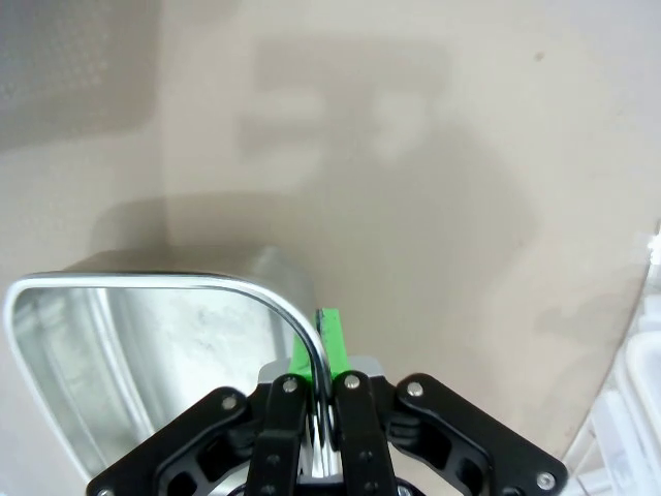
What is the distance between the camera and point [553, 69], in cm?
The depth is 13.5 cm.
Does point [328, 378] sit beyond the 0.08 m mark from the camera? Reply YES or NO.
YES.
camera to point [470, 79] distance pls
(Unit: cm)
13.9 cm, roughly.
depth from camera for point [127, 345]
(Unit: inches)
The camera is 6.8 in from point [127, 345].
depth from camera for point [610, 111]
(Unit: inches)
About 5.5 in from the camera.
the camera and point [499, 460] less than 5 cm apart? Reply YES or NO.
NO.
